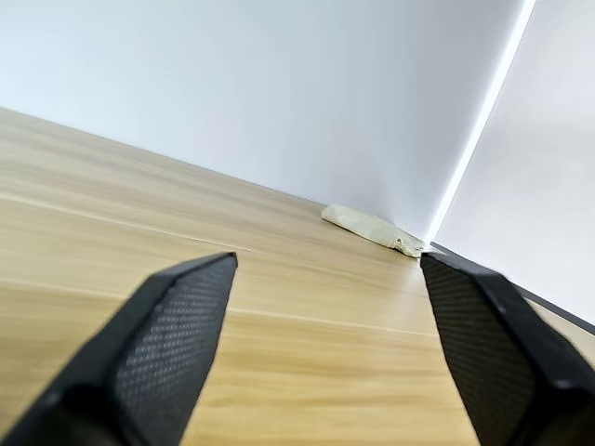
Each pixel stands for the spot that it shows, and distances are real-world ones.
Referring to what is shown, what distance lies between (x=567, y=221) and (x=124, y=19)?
94.6 centimetres

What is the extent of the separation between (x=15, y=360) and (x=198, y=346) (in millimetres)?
102

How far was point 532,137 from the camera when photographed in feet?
2.212

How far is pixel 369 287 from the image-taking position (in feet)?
1.100

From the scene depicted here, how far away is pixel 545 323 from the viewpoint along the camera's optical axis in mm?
57

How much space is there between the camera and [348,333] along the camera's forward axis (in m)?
0.220

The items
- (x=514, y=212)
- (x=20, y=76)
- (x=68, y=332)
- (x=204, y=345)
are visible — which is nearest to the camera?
(x=204, y=345)

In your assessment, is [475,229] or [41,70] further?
[475,229]

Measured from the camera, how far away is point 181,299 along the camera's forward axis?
68 mm

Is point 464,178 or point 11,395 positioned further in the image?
point 464,178

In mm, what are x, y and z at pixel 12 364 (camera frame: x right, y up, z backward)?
(-118, -52, -112)

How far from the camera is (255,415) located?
129 millimetres

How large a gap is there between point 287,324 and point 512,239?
709mm

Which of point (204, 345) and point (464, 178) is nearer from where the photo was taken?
point (204, 345)

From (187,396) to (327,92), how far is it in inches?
25.67

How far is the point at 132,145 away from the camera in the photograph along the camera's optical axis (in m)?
0.561

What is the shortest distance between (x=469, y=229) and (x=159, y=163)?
767mm

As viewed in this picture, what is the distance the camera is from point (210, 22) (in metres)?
0.515

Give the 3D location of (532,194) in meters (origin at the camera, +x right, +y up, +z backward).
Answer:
(0.538, 0.101, -0.661)

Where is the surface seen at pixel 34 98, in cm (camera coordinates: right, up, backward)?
(-48.0, 24.9, -49.8)

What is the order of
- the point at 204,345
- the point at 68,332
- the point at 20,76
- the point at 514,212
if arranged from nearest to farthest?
the point at 204,345, the point at 68,332, the point at 20,76, the point at 514,212

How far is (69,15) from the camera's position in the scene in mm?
462

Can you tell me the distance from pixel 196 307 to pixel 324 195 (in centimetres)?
65.1
